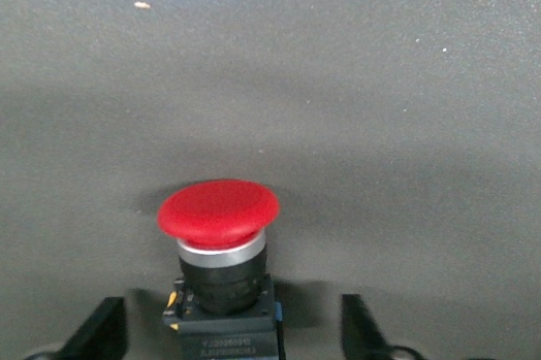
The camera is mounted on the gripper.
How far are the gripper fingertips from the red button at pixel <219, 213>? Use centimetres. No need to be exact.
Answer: 7
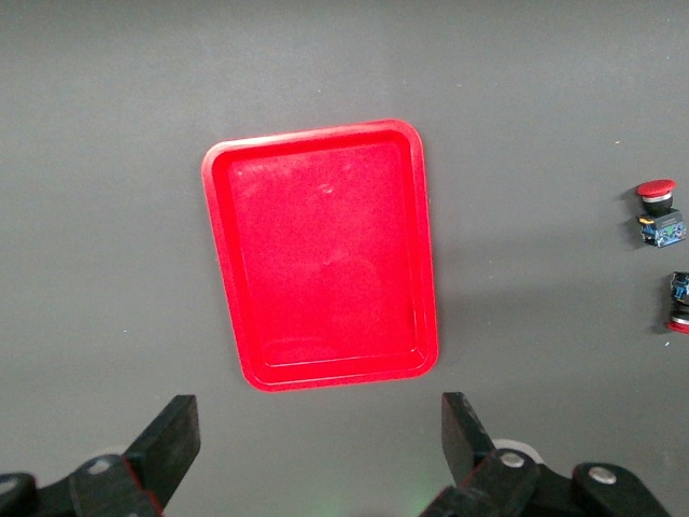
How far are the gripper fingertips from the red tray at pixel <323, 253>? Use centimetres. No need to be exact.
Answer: 39
